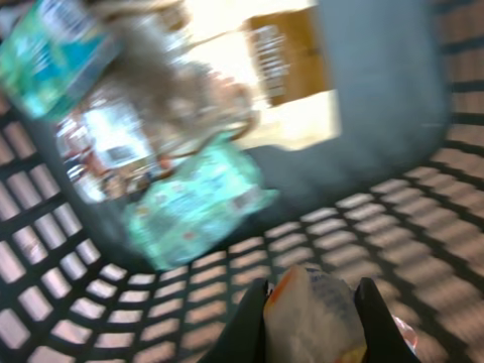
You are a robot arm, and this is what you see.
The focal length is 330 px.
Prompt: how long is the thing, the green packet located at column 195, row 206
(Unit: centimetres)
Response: 12.9

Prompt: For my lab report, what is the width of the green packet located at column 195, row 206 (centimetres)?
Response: 7.1

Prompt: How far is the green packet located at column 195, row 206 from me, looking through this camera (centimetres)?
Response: 28.2

